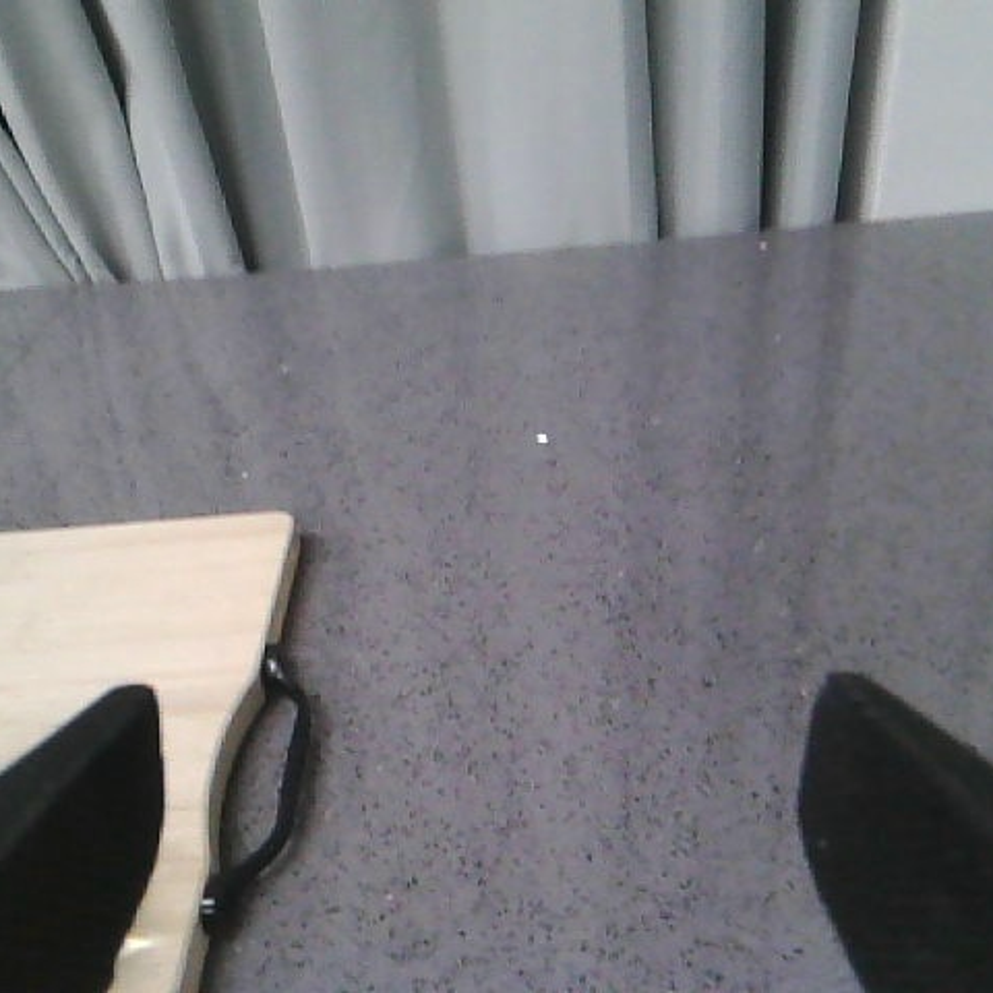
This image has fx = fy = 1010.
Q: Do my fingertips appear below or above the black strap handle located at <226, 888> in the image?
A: The fingertips appear above the black strap handle located at <226, 888> in the image.
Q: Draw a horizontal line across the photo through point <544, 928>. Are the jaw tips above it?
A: Yes.
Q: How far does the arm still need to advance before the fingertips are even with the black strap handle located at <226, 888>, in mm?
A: I'd say 150 millimetres.
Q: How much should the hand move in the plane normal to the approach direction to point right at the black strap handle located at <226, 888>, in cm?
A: You'd move 8.1 centimetres to the left and 15.6 centimetres down.
